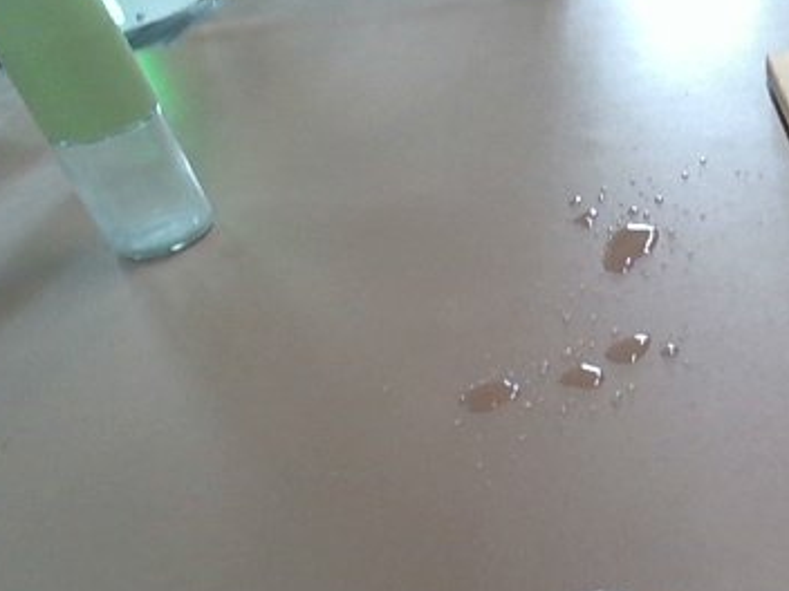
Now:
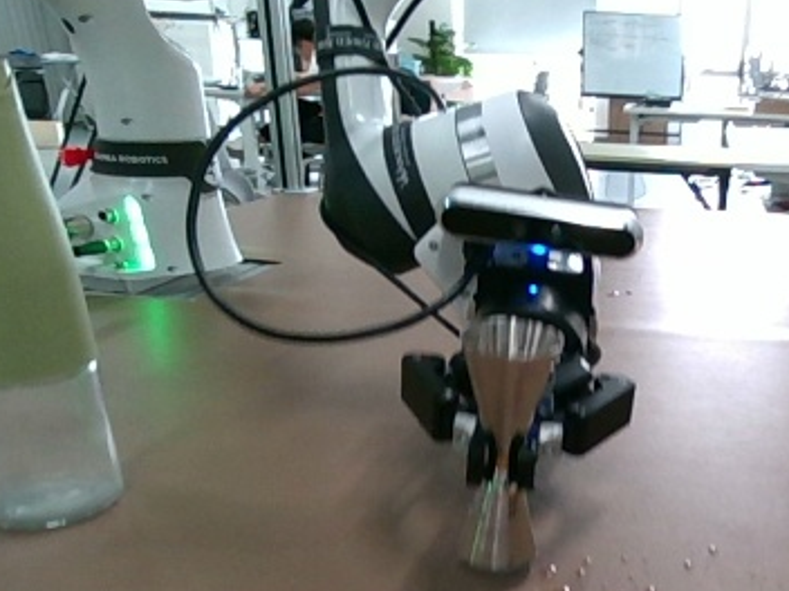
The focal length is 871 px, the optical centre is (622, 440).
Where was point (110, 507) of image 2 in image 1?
[210, 227]
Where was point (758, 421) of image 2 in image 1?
[727, 49]
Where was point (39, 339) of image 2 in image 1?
[111, 90]
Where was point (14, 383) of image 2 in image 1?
[106, 133]
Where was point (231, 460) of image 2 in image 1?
[285, 173]
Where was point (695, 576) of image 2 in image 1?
[692, 182]
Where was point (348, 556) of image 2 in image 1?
[413, 222]
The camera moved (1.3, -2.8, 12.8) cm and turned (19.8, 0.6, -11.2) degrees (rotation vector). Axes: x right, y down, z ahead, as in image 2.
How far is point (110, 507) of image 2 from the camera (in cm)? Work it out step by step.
Match in image 1: (210, 227)
Lens distortion: small
Corrected for the turn = (210, 227) rotated by (-19.8, -0.6, 11.2) degrees = (233, 456)
Parallax in x = 233 - 110 = 123 px
Pixels from centre = 233 - 622 = -389 px
Depth = (focal length * move right - pixels from centre * move ahead) / parallax = (871 * 1.3 - (-389) * 12.8) / 123 = (1132.3 - (-4979.2)) / 123 = 6111.5 / 123 = 49.7 cm
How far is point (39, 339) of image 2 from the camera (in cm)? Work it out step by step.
Match in image 1: (111, 90)
Lens distortion: small
Corrected for the turn = (111, 90) rotated by (-19.8, -0.6, 11.2) degrees = (188, 322)
Parallax in x = 188 - 39 = 149 px
Pixels from centre = 188 - 622 = -434 px
Depth = (focal length * move right - pixels from centre * move ahead) / parallax = (871 * 1.3 - (-434) * 12.8) / 149 = (1132.3 - (-5555.2)) / 149 = 6687.5 / 149 = 44.9 cm
